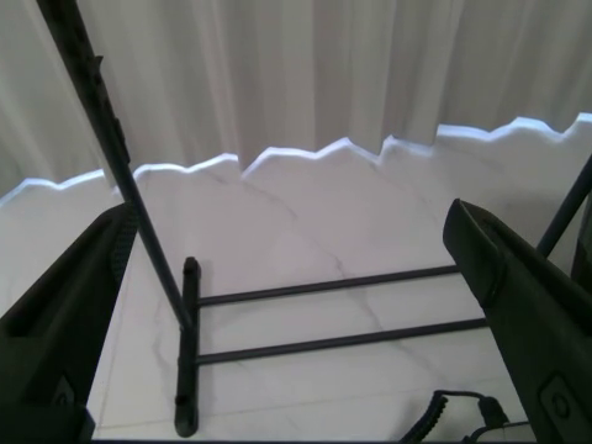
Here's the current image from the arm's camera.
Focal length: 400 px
Estimate depth: point (339, 207).
Approximately 114 cm.

Check: point (455, 138) nearer than 200 cm to camera? Answer yes or no.
Yes.

Which sits closer to the camera, point (312, 137) or point (191, 269), in this frame?
Point (191, 269).

From where this photo was taken, how far away is point (165, 61)?
Approximately 105 cm.

Find the depth of point (349, 370).
Approximately 81 cm.

Give me the direct distance from point (312, 137) to point (360, 200).
Approximately 26 cm.

